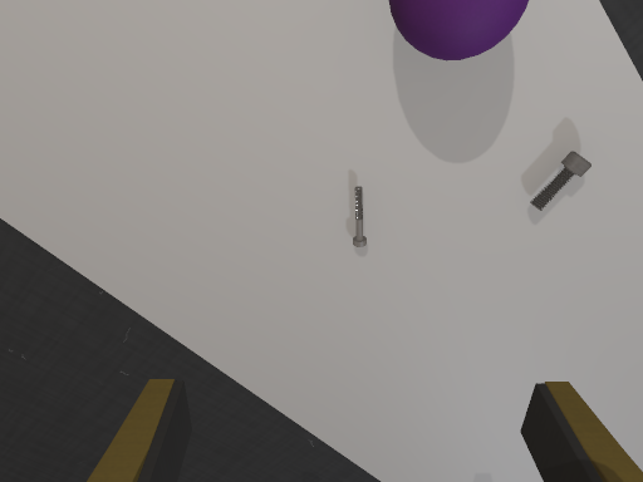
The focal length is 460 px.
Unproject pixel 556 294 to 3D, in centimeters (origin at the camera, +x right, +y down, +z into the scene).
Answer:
(10.9, 2.5, 21.4)

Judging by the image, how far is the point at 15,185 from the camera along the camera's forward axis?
180 mm

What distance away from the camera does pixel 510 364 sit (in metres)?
0.23

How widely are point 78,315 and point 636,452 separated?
0.32m

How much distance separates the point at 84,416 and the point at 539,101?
0.26 m

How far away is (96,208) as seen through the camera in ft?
0.61

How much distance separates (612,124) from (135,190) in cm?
18.5

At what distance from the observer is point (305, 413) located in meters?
0.25

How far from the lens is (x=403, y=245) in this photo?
0.651 ft

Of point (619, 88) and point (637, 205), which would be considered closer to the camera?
point (619, 88)

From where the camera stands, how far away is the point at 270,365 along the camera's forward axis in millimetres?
231

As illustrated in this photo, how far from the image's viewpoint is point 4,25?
0.15m

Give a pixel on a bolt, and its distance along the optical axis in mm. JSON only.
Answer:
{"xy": [359, 236], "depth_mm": 191}

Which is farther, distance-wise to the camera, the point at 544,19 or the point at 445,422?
the point at 445,422

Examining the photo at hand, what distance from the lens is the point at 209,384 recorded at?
237 mm

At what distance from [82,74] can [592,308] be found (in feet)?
0.78

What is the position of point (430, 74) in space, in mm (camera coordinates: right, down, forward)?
(38, -59, 164)

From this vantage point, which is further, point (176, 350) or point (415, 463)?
point (415, 463)
